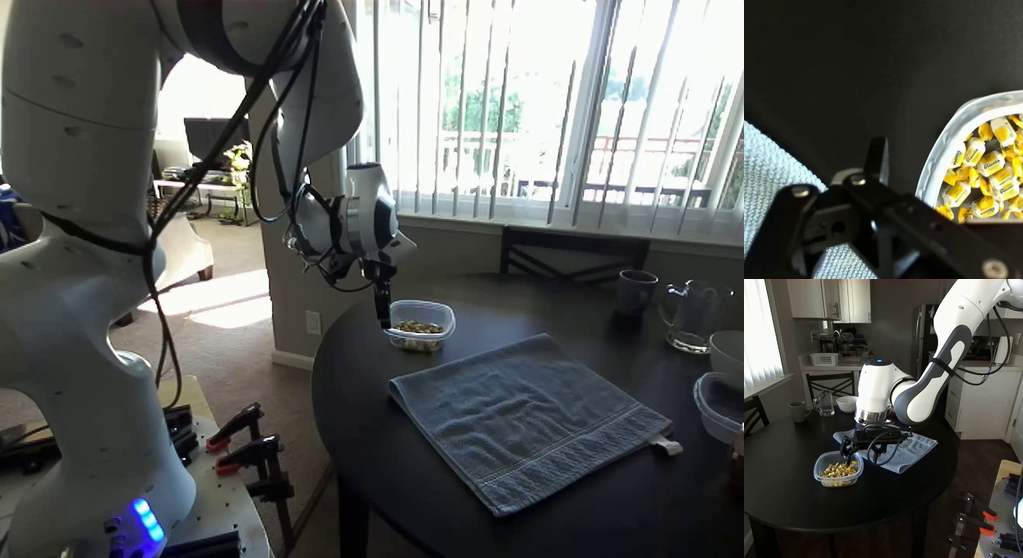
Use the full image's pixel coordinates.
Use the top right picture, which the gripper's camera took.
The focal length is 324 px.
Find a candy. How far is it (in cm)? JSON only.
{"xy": [990, 163], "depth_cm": 26.7}
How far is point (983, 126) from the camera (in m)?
0.262
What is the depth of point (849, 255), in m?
0.305
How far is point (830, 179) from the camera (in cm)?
26.8
